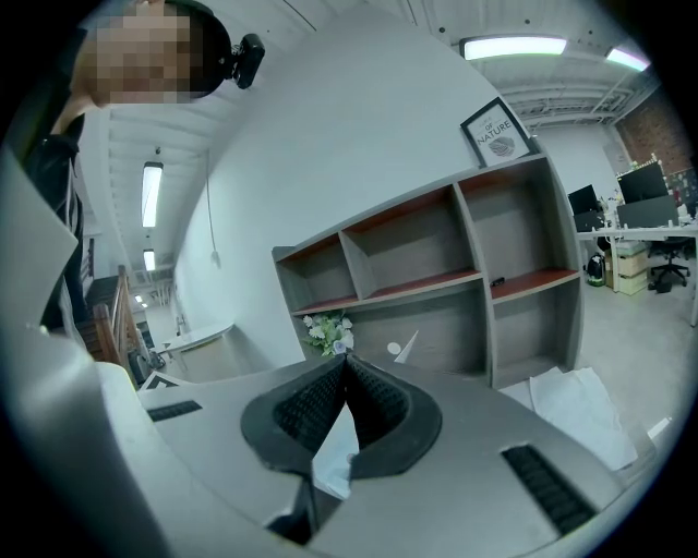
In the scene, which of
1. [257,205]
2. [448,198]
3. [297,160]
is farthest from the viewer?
[257,205]

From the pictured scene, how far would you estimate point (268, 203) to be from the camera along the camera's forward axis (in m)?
0.769

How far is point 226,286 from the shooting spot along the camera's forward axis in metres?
1.155

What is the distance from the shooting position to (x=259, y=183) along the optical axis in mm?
794

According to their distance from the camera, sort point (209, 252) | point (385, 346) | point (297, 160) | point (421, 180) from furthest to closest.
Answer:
point (209, 252), point (297, 160), point (385, 346), point (421, 180)

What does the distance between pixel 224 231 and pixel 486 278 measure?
60.08 inches

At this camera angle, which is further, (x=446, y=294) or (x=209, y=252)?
(x=209, y=252)

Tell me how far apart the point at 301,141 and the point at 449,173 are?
64.8cm

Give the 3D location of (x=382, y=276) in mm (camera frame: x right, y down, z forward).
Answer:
(107, 2, 543)

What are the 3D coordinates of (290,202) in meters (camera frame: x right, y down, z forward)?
(-0.273, -0.336, 0.692)

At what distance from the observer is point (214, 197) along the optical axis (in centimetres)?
112.6

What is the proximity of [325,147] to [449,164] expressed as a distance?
47.4cm

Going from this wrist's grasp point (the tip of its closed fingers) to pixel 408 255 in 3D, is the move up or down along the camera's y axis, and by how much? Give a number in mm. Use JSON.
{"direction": "up", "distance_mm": 115}

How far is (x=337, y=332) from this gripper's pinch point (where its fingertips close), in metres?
0.450

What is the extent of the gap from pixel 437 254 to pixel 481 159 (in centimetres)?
30.8

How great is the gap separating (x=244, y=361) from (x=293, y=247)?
124.3 cm

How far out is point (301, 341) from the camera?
1.977 ft

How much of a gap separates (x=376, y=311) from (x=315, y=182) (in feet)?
1.842

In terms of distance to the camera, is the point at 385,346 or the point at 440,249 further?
the point at 385,346

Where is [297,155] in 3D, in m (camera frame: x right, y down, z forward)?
(-0.244, -0.555, 0.639)

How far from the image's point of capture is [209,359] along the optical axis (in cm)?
72.0

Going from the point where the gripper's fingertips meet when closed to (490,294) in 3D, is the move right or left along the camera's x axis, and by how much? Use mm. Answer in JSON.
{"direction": "right", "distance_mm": 314}

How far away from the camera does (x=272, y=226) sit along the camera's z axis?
77.3cm

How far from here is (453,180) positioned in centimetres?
29.8

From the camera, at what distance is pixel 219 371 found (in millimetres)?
765

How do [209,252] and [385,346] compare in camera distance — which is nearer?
[385,346]

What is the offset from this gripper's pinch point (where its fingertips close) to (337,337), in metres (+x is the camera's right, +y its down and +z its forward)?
(-0.036, 0.154, 0.423)
